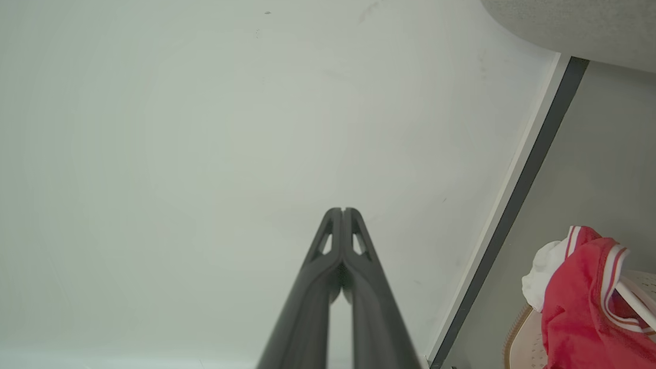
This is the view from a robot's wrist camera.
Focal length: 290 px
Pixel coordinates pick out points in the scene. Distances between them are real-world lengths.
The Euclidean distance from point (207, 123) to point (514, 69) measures 0.589 m.
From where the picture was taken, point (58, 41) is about 0.494 m away.
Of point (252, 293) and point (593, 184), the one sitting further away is point (252, 293).
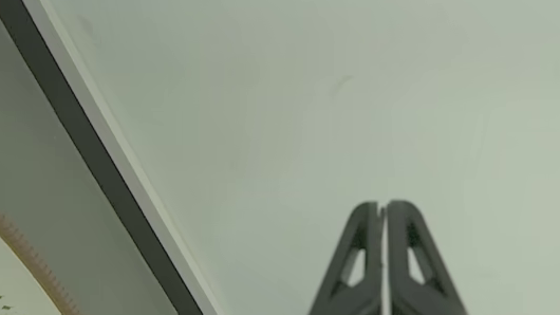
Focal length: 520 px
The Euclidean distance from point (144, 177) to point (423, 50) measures 0.412 m.
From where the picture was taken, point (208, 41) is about 0.628 m away.
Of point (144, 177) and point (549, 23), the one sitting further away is point (144, 177).
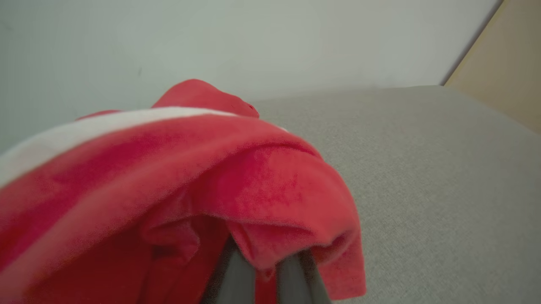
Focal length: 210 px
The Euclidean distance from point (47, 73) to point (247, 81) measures 0.332 m.
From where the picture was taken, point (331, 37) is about 0.454 m away.
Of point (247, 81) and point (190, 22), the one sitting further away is point (247, 81).
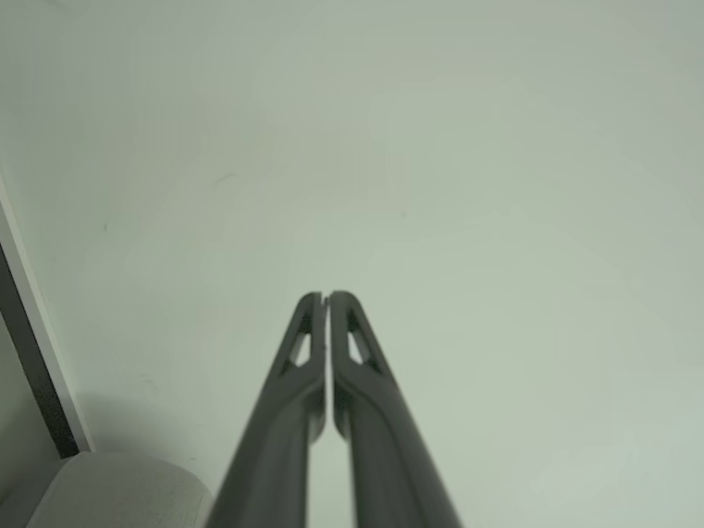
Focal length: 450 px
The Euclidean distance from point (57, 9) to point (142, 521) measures 0.657 m.
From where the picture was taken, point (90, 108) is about 0.532 m away.
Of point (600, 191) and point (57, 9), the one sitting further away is point (600, 191).
